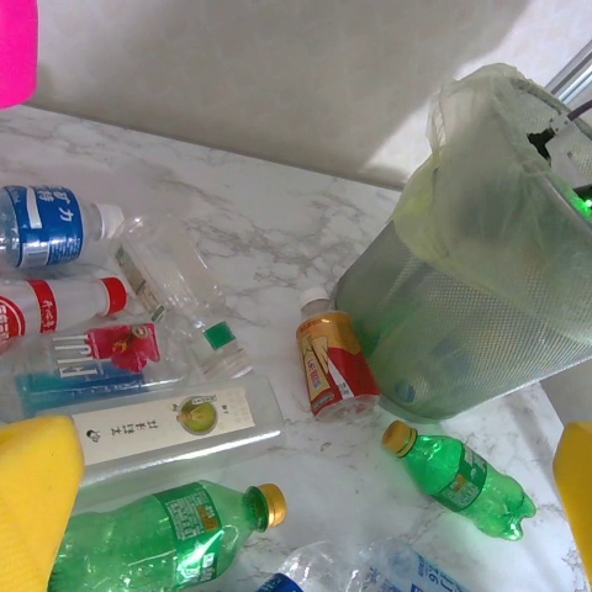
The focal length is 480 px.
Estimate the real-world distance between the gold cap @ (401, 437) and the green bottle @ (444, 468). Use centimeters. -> 5
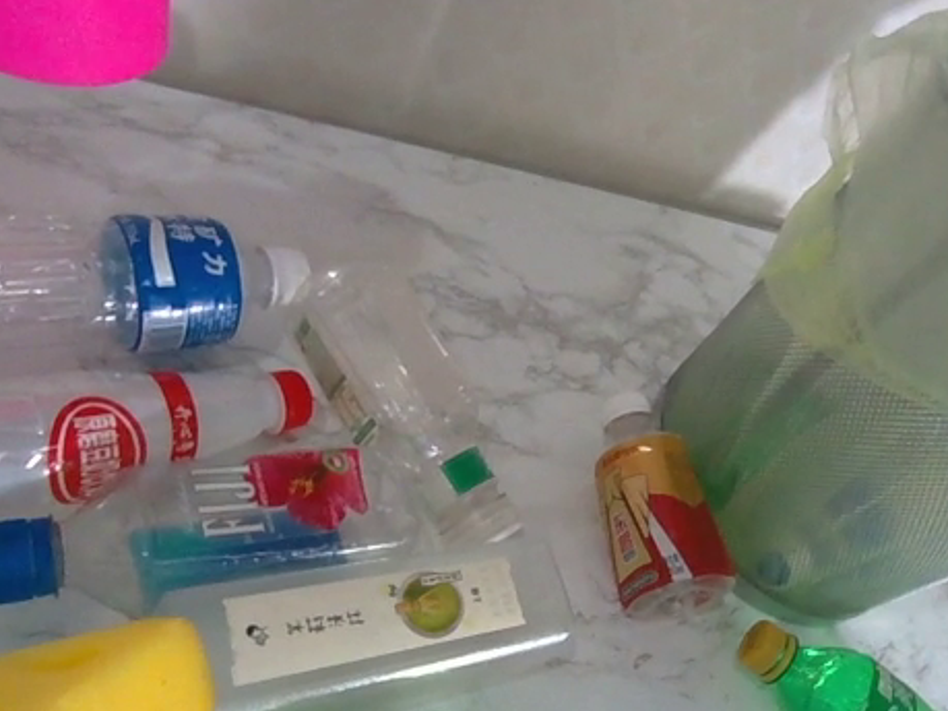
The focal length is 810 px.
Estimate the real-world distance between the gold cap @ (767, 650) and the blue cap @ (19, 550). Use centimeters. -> 36
